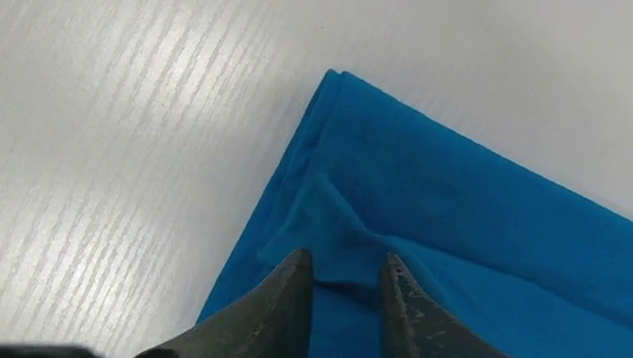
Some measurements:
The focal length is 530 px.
The spot at pixel (594, 147) has a depth from the camera of 20.9 cm.
Taking depth into account, the spot at pixel (594, 147) and the spot at pixel (482, 133) are 5.1 cm apart.
Straight-line distance, the spot at pixel (267, 42) to the spot at pixel (17, 46): 8.0 cm.
The camera is separated from the spot at pixel (619, 189) by 21.2 cm.
